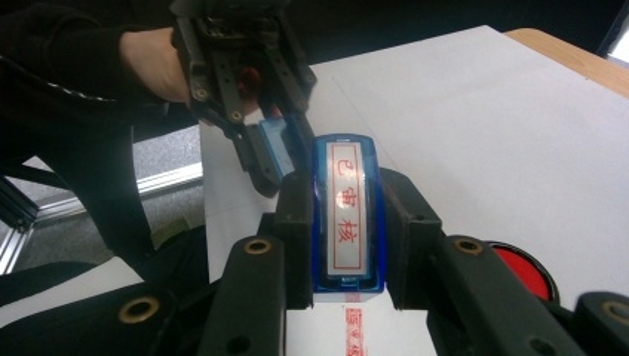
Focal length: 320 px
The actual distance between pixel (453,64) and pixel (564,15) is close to 105.3 centimeters.
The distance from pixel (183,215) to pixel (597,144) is 121.5 centimeters.
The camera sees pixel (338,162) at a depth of 9.0 centimeters.
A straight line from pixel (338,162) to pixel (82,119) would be 30.6 centimeters long.
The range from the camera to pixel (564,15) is 114.2 centimeters.
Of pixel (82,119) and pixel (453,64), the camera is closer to pixel (82,119).
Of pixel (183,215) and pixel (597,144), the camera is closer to pixel (597,144).
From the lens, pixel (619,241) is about 25.6 centimeters away.
